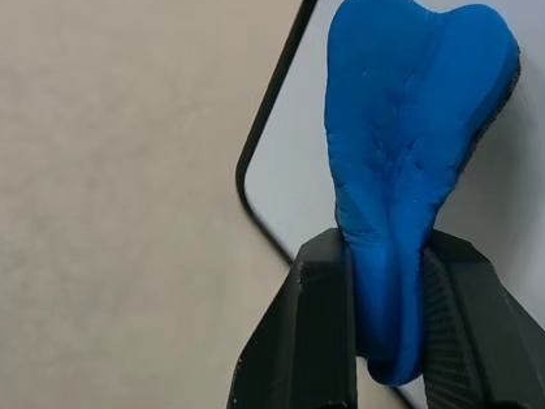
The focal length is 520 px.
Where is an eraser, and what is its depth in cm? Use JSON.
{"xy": [415, 138], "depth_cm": 9.5}
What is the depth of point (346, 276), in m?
0.076
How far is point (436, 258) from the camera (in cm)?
8.2
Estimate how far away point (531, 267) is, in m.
0.104
